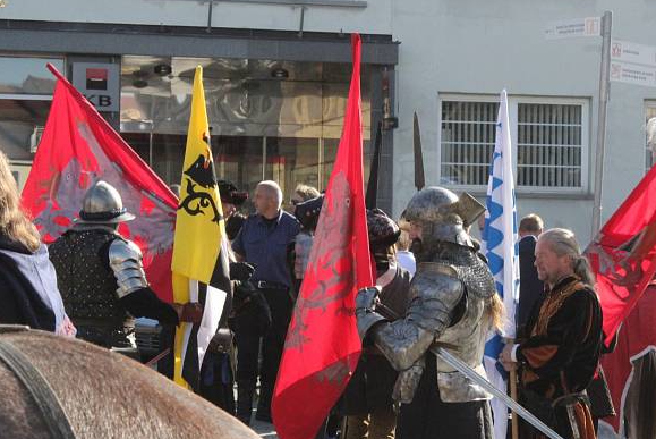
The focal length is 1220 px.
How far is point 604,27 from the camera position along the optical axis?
10723 millimetres

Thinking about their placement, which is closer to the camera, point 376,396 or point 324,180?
point 376,396

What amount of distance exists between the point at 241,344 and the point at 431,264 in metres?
5.60

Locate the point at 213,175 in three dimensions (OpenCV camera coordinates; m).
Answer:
(-0.70, -0.27, 7.48)

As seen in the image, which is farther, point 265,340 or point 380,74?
point 380,74

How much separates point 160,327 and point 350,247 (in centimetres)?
276

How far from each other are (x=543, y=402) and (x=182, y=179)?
2.51 m

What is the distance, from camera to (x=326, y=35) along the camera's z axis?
738 inches

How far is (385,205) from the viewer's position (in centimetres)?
1876

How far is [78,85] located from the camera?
17.9 m

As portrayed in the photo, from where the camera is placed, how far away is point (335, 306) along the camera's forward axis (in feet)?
18.3

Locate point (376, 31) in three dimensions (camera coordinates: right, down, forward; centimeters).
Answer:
(76, -293, 1913)

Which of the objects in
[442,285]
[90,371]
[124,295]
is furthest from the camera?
[124,295]

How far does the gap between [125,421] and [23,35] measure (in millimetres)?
16322

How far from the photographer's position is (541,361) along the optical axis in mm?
6475

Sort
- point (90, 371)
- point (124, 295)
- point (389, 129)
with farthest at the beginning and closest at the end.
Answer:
point (389, 129)
point (124, 295)
point (90, 371)

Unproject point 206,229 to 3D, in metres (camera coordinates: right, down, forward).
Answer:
(-0.72, 0.06, 7.27)

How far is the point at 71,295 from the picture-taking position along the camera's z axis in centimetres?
696

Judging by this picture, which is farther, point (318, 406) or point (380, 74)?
point (380, 74)

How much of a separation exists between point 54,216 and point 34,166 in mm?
360

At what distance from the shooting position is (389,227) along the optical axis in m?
7.49

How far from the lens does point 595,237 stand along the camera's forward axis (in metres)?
8.04

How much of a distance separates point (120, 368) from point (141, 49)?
16.1 meters
